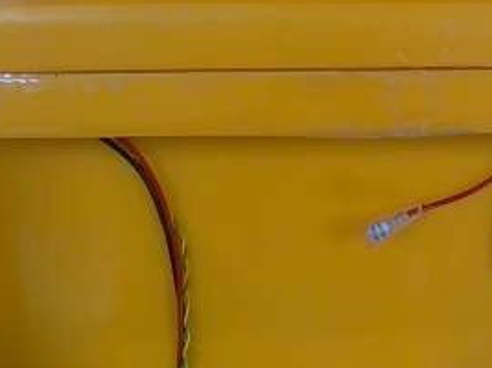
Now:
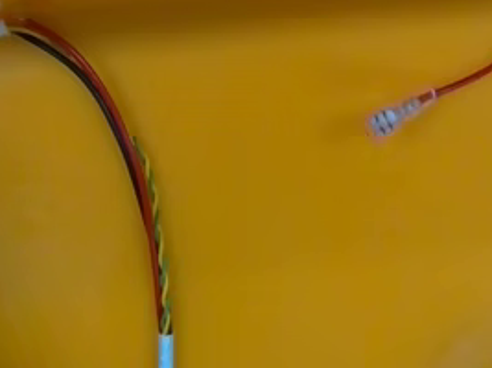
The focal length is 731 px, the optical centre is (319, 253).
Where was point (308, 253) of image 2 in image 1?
[307, 325]
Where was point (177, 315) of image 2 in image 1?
[194, 365]
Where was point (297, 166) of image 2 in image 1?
[305, 255]
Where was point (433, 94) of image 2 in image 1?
[420, 210]
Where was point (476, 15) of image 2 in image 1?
[459, 151]
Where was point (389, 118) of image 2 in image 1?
[383, 229]
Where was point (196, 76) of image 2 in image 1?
[231, 178]
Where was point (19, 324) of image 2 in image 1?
[61, 361]
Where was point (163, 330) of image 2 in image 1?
out of view
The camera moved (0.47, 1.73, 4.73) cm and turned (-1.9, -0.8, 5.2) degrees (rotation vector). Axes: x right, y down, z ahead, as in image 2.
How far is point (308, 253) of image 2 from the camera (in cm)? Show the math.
Same point in image 1: (307, 325)
Lens distortion: small
Corrected for the turn = (307, 325) rotated by (1.9, 0.8, -5.2) degrees = (323, 301)
Disparity in y = 301 - 253 = 48 px
Pixels from centre = 301 - 253 = 48 px
Depth = (focal length * move down - pixels from centre * move ahead) / disparity = (731 * 1.73 - 48 * 4.73) / 48 = (1264.63 - 227.04) / 48 = 1037.59 / 48 = 21.6 cm
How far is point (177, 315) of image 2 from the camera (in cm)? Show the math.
Same point in image 1: (194, 365)
Lens distortion: small
Corrected for the turn = (194, 365) rotated by (1.9, 0.8, -5.2) degrees = (215, 350)
Disparity in x = 215 - 177 = 38 px
Pixels from centre = 215 - 319 = -104 px
Depth = (focal length * move right - pixels from centre * move ahead) / disparity = (731 * 0.47 - (-104) * 4.73) / 38 = (343.57 - (-491.92)) / 38 = 835.49 / 38 = 22.0 cm
